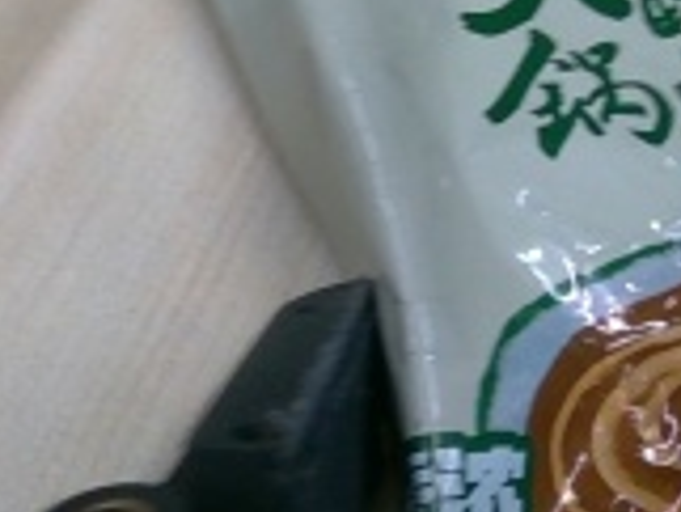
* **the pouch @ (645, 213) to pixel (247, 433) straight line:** 0.058 metres
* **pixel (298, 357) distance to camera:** 0.076 metres
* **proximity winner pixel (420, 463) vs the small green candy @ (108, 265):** not in this picture
